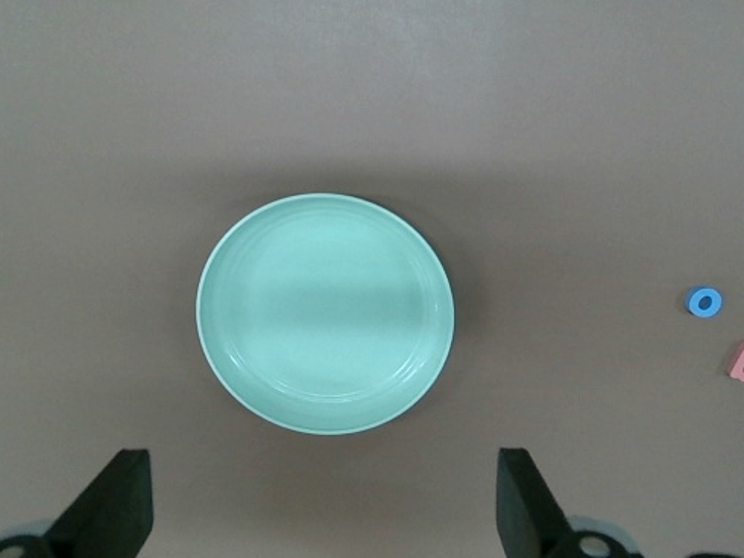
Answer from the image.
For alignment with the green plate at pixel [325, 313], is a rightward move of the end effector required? No.
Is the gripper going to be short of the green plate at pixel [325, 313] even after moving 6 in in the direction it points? Yes.
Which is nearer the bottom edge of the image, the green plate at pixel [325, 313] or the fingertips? The fingertips.
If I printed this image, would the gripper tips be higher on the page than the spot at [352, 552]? Yes.
